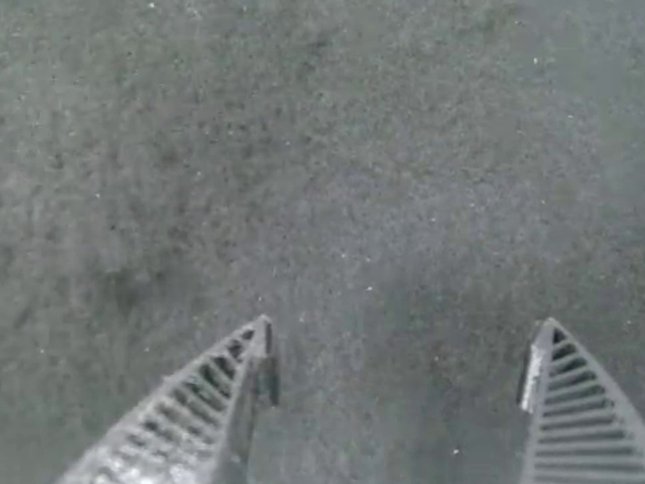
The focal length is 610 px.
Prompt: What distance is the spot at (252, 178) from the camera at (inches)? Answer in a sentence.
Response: It's about 7.2 inches away.

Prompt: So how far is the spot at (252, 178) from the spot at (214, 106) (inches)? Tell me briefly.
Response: Estimated: 1.1 inches.

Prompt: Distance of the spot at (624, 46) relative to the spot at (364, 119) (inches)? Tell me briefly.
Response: 3.1 inches or so.

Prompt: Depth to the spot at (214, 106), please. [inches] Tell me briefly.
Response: 7.5 inches from the camera.

